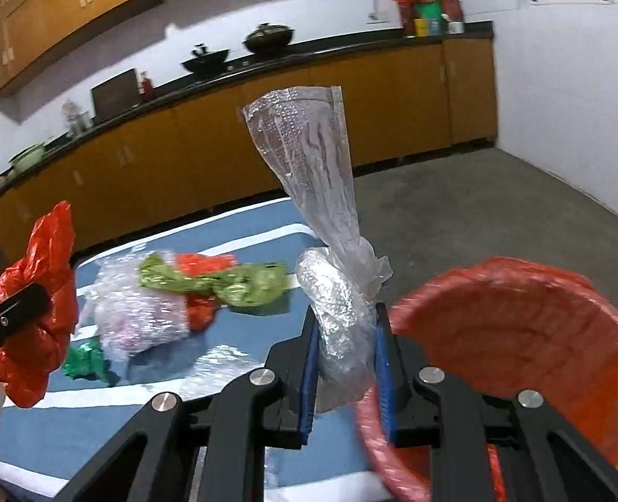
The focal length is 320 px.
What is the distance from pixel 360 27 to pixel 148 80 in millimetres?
1532

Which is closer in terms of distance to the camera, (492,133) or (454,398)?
(454,398)

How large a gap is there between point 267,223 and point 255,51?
1.581 meters

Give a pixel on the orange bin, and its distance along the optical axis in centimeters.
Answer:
(611,355), 20.2 centimeters

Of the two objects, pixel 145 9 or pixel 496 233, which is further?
pixel 145 9

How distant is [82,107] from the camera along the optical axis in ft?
6.045

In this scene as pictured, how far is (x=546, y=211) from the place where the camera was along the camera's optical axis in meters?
1.175

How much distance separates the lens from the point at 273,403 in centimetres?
7.5

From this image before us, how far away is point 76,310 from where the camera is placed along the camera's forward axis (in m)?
0.184

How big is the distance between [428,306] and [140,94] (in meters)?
2.375

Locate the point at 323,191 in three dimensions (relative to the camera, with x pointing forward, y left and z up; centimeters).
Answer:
(11.4, -0.5, 2.1)

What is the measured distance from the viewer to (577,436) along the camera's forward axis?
0.044 m

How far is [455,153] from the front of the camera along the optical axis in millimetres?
1886

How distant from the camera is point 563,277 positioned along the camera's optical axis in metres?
0.273

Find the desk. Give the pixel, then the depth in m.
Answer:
(253, 255), 0.485 m

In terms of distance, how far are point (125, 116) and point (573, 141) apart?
7.886ft

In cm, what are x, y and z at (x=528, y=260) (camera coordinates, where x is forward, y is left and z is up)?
(98.2, -79.2, -4.4)

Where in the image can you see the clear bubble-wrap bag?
(316, 186)

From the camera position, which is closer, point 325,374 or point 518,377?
point 325,374

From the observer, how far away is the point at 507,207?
127.4cm
